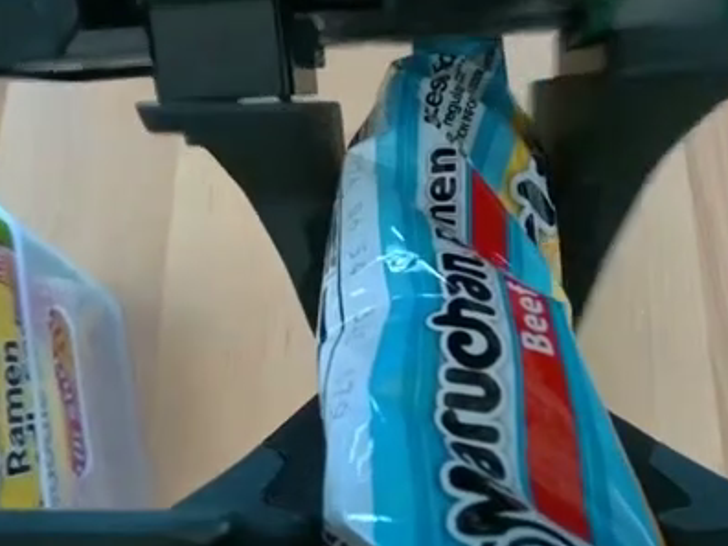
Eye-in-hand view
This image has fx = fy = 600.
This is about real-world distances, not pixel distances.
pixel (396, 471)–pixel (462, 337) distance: 1.9 cm
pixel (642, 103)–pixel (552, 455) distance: 7.0 cm
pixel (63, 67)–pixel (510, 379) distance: 8.4 cm
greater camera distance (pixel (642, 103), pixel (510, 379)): pixel (642, 103)
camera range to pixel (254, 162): 11.0 cm
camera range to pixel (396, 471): 5.9 cm
